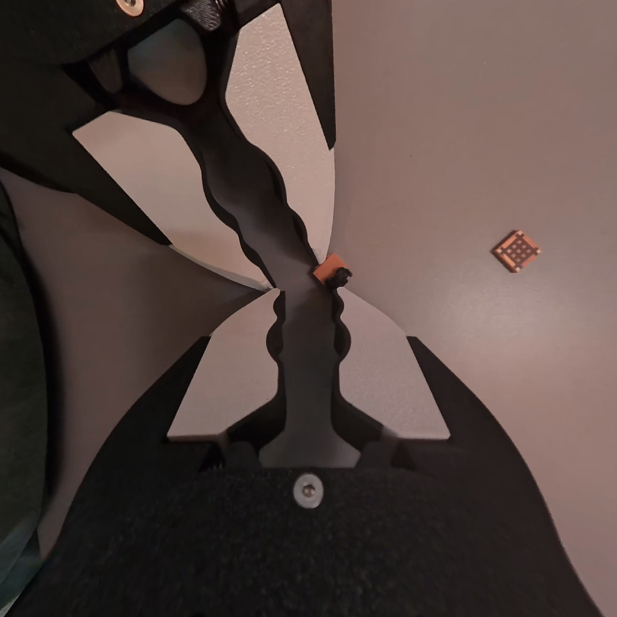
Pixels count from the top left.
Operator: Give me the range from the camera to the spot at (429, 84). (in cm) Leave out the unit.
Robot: 13.8
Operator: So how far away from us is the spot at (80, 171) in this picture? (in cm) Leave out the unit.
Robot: 7.9
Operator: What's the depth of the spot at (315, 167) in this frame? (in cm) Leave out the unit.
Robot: 10.0
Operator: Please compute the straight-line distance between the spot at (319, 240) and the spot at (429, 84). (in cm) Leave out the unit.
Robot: 10.6
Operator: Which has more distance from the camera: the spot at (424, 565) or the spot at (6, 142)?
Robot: spot at (6, 142)
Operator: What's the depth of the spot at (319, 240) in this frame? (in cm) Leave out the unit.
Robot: 12.3
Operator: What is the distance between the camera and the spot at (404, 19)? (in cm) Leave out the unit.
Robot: 13.8
